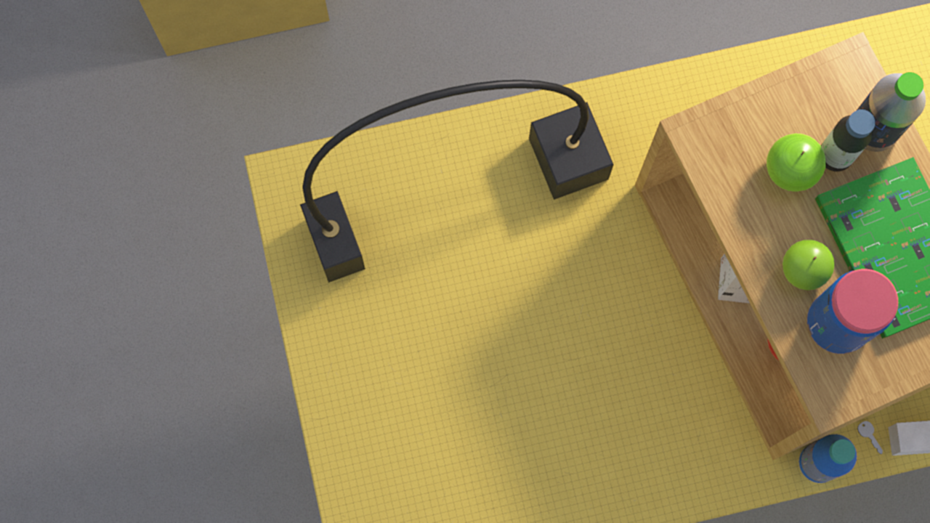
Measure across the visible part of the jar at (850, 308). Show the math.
Actual size: about 7.4 cm
Opposite edges: (830, 286), (875, 336)
Size in the image = sqrt((875 - 830)^2 + (336 - 286)^2) = 67 px
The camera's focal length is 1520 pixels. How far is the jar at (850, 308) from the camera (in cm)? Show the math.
Distance from the camera = focal length * actual size / size in the image = 1520 * 7.4 / 67 = 167.9 cm
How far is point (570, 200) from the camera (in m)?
2.144
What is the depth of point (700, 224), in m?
2.119
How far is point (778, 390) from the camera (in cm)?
206.4
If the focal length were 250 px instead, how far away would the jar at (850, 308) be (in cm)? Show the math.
Distance from the camera = focal length * actual size / size in the image = 250 * 7.4 / 67 = 27.6 cm
